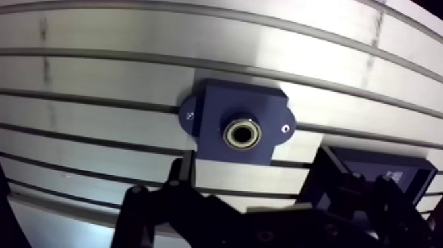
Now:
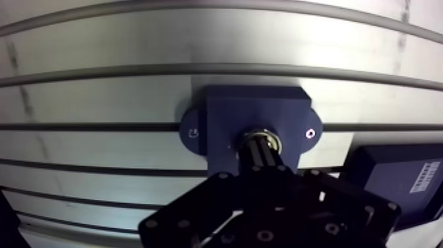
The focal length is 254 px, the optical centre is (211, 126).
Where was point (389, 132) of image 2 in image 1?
[355, 138]
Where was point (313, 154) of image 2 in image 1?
[286, 148]
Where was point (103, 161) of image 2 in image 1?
[107, 134]
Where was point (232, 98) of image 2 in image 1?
[227, 89]
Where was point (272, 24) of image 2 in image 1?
[265, 36]
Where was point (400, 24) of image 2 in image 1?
[370, 48]
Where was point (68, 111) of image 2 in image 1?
[84, 85]
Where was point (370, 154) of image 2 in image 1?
[338, 153]
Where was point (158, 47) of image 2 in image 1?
[173, 42]
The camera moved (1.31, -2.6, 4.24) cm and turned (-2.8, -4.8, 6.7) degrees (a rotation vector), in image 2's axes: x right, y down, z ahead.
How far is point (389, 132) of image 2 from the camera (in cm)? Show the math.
In image 1: (355, 138)
Lens distortion: too large to triangulate
Estimated depth ≈ 21.3 cm
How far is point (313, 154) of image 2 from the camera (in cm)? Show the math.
In image 1: (286, 148)
Lens distortion: too large to triangulate
Estimated depth ≈ 22.4 cm
